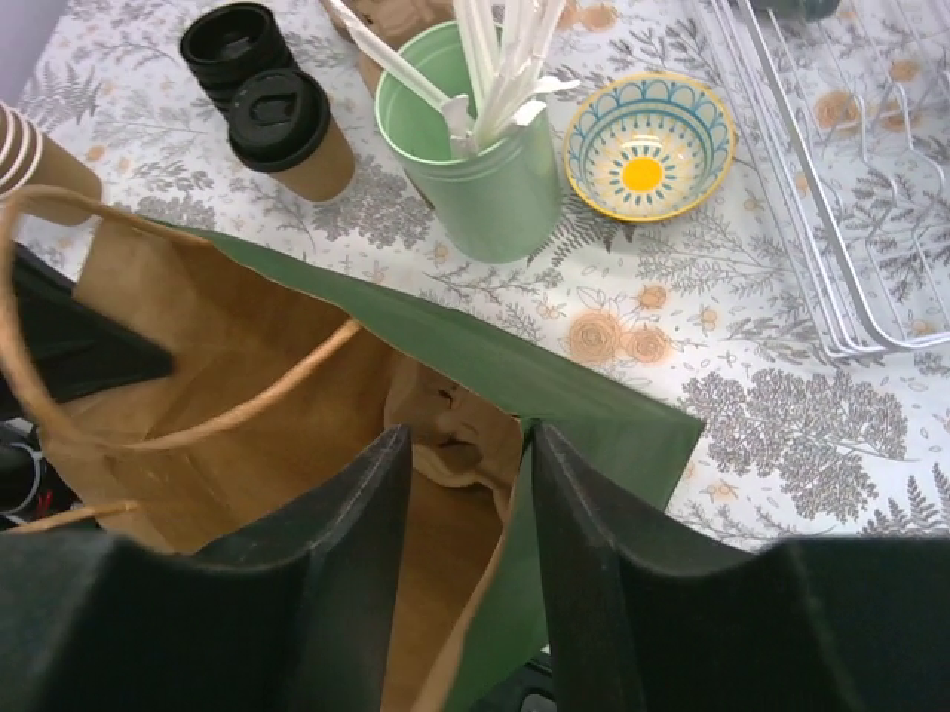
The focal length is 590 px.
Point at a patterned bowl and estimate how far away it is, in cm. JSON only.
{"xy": [650, 141], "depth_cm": 47.4}
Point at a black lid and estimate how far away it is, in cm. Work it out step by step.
Position in the image: (278, 114)
Endpoints: (229, 120), (328, 120)
Apparent size = 328 - 229 = 99 px
True size ≈ 8.1 cm
Depth = focal length * true size / apparent size = 590 * 8.1 / 99 = 48.3 cm
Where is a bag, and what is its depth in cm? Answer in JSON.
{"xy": [172, 441], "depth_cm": 26.8}
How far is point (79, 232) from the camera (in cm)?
61.5
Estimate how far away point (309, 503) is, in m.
0.092
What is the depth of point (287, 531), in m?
0.079
